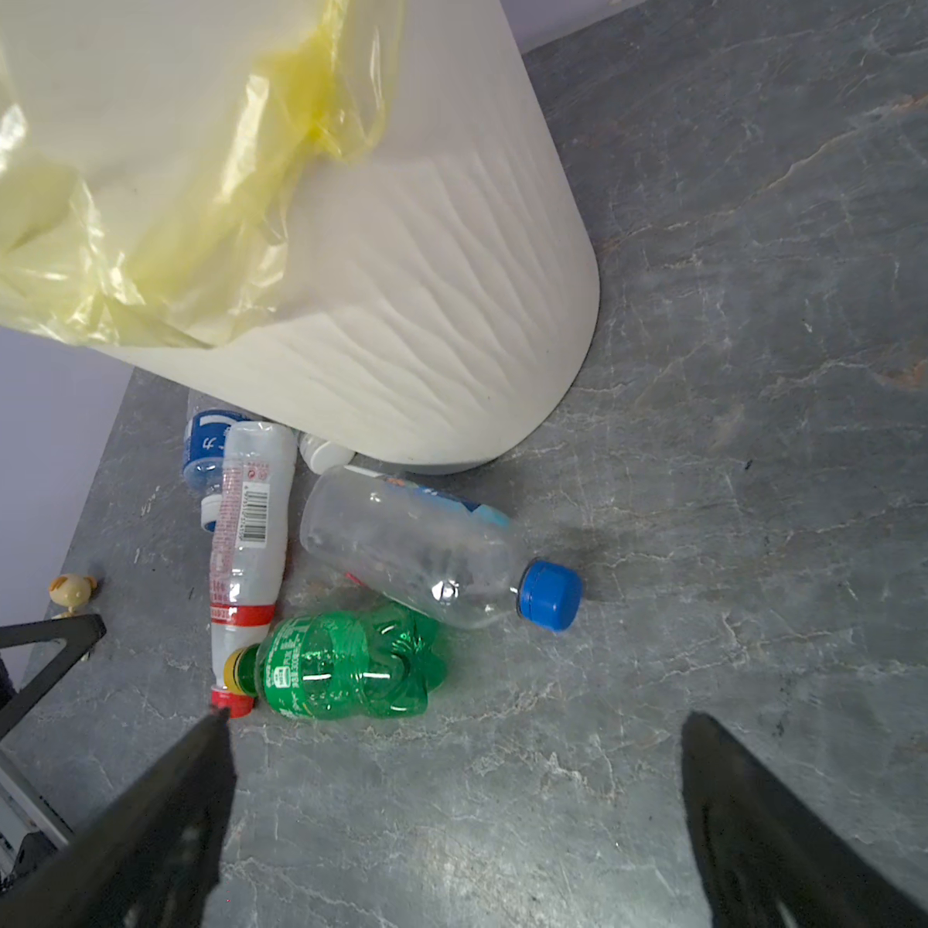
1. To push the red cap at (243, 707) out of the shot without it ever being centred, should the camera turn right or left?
right
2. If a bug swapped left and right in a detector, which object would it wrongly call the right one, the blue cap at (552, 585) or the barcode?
the barcode
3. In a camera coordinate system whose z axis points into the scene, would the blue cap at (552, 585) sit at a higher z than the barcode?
no
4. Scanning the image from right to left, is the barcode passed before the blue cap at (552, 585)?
no
